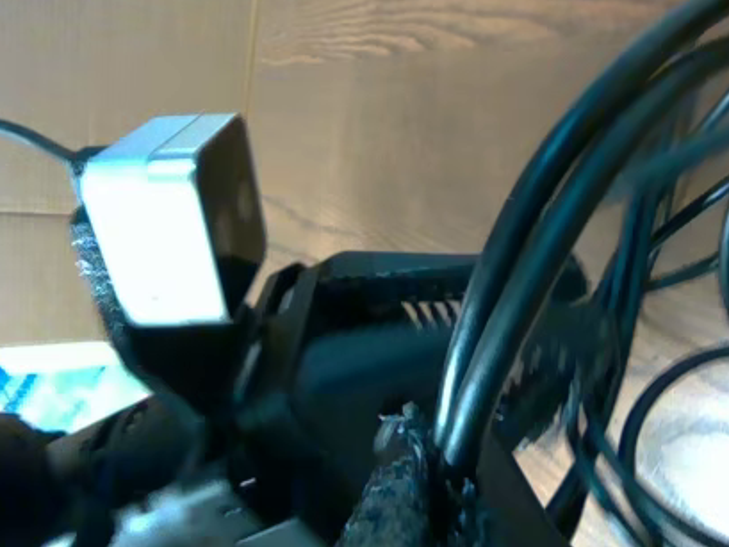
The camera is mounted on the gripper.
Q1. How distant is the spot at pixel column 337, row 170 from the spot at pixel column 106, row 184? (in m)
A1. 0.521 metres

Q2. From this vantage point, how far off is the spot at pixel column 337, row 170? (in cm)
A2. 64.3 centimetres

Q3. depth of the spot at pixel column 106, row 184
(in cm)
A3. 13.1 centimetres

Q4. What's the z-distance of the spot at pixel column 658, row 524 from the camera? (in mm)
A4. 291 millimetres

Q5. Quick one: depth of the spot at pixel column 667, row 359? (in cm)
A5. 28.7 centimetres

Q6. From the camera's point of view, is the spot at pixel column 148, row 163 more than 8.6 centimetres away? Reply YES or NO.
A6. YES

